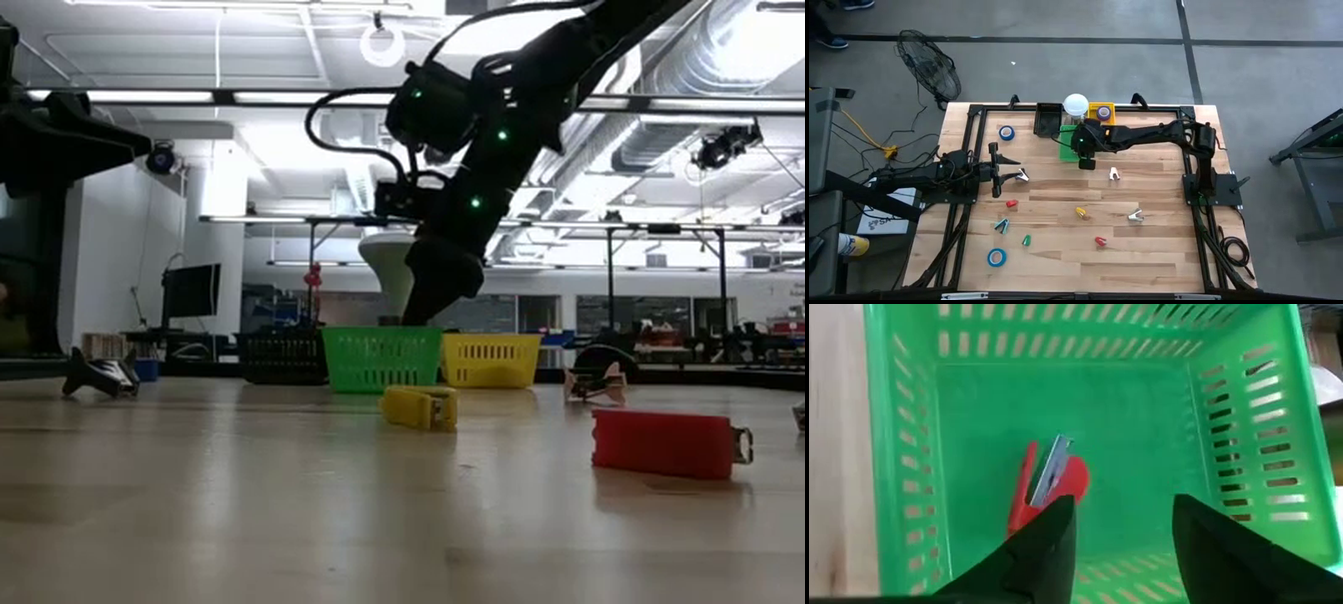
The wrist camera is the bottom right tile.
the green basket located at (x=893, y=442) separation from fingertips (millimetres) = 64
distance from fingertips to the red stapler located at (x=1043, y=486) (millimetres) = 47
